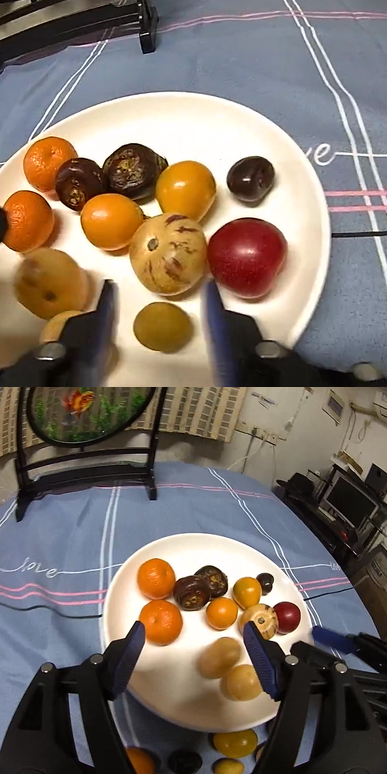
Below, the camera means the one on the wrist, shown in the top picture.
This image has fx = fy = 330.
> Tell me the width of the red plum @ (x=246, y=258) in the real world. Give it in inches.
The red plum @ (x=246, y=258): about 1.5 inches.
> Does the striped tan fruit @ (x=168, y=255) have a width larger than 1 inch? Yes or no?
yes
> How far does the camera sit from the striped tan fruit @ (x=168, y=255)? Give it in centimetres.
16.4 centimetres.
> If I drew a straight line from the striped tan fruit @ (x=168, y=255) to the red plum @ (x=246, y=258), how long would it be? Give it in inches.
About 1.5 inches apart.
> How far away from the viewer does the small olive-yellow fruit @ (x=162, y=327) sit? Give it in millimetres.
Looks like 156 millimetres.
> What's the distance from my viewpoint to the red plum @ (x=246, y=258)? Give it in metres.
The camera is 0.151 metres from the red plum @ (x=246, y=258).
